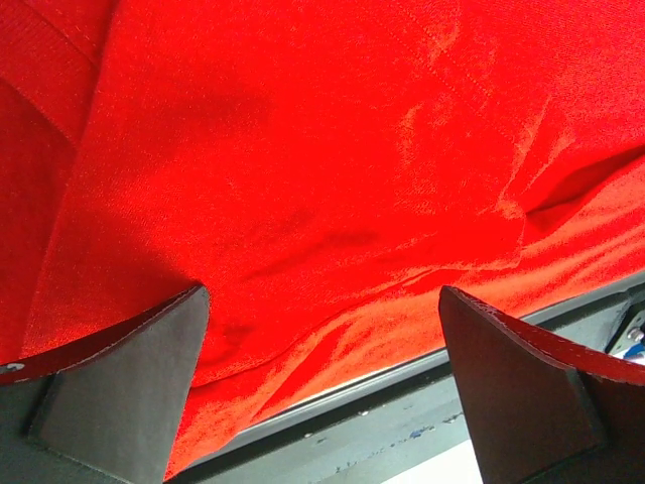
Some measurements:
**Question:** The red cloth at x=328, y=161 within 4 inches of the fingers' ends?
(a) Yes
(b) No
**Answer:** (a)

